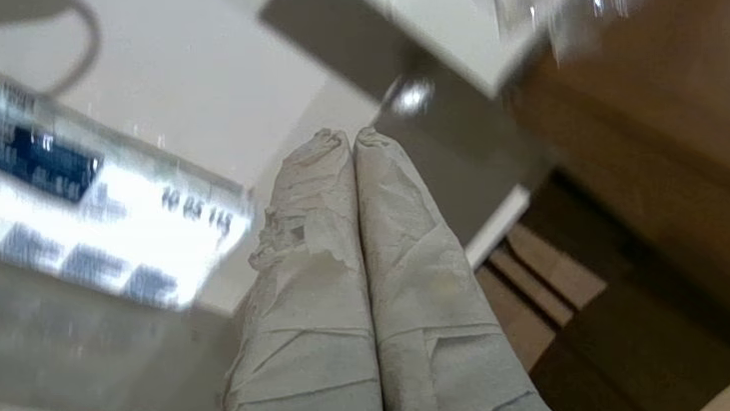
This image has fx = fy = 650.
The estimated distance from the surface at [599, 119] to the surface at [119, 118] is 0.304 metres.
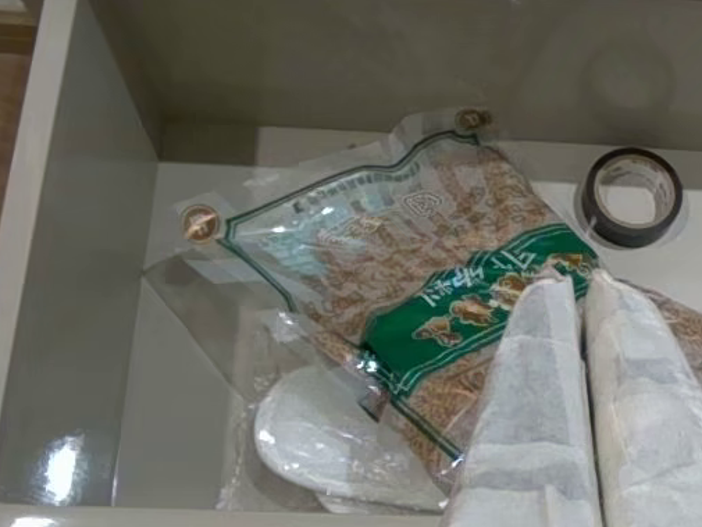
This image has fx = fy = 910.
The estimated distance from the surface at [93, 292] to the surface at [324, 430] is 0.147 metres.
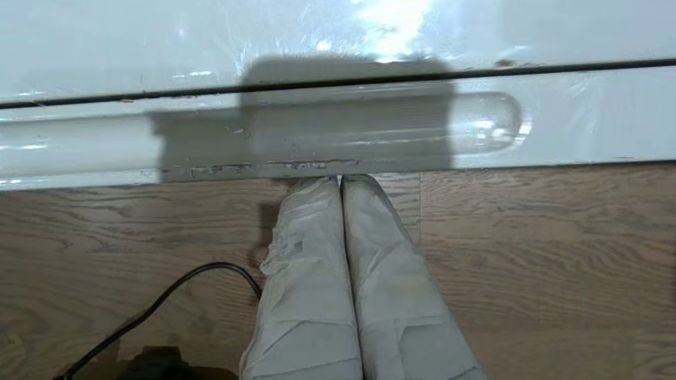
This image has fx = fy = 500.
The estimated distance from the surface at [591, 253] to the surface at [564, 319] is 0.105 metres.
